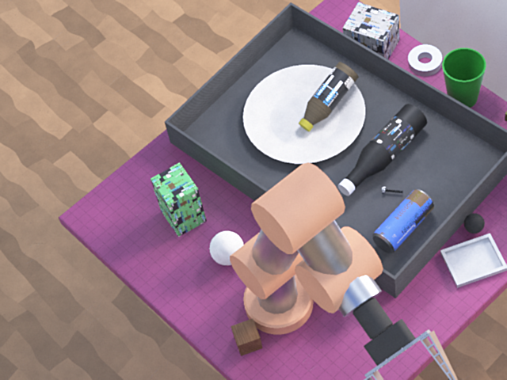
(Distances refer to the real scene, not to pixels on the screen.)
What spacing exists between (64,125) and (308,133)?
130.2cm

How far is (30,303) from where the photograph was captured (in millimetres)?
3415

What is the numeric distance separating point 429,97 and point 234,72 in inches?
16.56

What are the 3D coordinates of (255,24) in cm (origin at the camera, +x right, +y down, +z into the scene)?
(0.6, -50.6, 386.3)

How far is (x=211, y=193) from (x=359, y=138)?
326mm

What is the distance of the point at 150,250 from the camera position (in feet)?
8.262

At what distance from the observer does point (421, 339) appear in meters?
2.031

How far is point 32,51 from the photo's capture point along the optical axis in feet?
12.813

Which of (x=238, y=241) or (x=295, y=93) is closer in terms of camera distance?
(x=238, y=241)

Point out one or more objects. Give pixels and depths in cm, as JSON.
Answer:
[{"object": "bottle", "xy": [385, 146], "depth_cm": 251.8}, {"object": "can", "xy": [403, 221], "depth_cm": 242.6}]

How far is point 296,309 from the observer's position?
236.9 cm

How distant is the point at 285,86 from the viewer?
2.689m

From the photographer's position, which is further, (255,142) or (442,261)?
(255,142)

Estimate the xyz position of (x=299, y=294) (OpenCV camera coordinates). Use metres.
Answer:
(0.088, 0.198, 2.386)

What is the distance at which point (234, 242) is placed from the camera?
7.988ft

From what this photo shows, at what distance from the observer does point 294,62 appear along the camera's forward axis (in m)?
2.734

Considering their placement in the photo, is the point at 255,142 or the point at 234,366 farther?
the point at 255,142

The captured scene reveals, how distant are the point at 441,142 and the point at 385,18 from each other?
0.980ft
